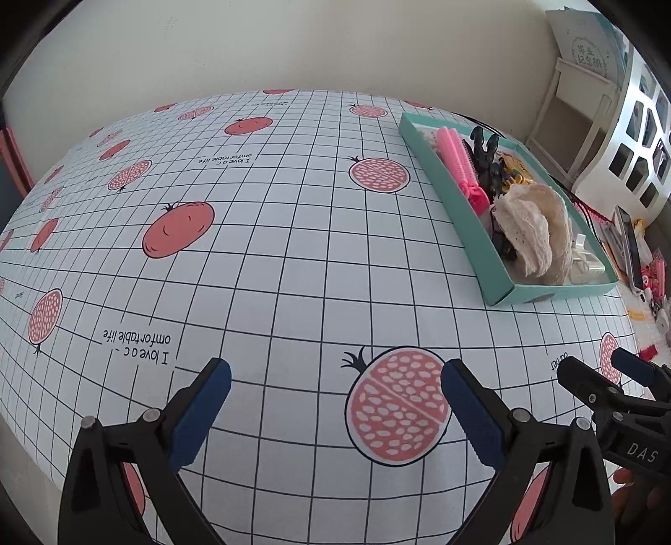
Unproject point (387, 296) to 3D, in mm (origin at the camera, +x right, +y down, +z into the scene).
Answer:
(36, 6, 161)

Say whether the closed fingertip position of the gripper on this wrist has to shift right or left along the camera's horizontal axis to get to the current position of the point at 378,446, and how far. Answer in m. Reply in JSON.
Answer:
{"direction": "right", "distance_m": 0.024}

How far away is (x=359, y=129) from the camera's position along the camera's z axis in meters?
0.303

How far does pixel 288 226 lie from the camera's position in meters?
0.190

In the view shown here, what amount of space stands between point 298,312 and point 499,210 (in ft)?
0.514

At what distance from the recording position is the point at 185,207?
0.201m

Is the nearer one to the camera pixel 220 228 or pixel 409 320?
pixel 409 320

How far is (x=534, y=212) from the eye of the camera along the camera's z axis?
13.4 centimetres

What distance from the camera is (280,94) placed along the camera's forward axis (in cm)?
39.8

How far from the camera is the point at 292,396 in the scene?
0.408ft

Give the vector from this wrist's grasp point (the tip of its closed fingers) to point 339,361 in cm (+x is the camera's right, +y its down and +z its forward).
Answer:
(0.4, 0.6, 0.6)

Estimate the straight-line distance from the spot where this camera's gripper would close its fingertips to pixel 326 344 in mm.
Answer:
11

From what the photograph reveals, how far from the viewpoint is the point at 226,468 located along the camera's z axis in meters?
0.099

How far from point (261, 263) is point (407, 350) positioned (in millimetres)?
109

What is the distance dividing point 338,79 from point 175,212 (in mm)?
509

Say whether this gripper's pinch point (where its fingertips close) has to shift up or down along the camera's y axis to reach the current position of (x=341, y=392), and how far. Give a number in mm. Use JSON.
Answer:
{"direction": "down", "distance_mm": 20}

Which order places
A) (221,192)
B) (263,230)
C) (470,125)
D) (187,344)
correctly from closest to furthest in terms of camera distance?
(187,344), (263,230), (221,192), (470,125)

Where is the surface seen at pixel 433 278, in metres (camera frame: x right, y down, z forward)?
(0.071, -0.006, 0.170)

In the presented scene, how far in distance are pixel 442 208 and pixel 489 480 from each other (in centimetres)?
22.1

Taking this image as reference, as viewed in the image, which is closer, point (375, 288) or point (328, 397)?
point (328, 397)

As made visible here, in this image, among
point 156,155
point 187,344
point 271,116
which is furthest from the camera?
point 271,116

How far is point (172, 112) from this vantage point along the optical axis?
0.383 metres

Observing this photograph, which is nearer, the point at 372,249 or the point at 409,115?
the point at 372,249

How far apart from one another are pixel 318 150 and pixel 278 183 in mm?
78

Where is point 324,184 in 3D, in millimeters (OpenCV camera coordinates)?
(-7, -94, 223)

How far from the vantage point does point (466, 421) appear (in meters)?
0.077

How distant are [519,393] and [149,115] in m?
0.785
